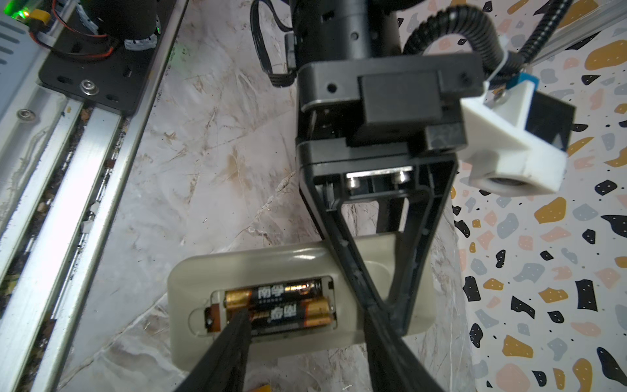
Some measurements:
Which side would I find the metal rail located at (71, 172) on relative to my fingers, left or right?
left
Which side would I find the beige remote control located at (271, 265) on relative to my fingers, left or right?
left
Give me the range from the camera to the metal rail located at (71, 172). Give it in cm.
roughly 20.2 cm
From the end effector's own viewpoint, up or down to point at the metal rail located at (71, 172)?
up
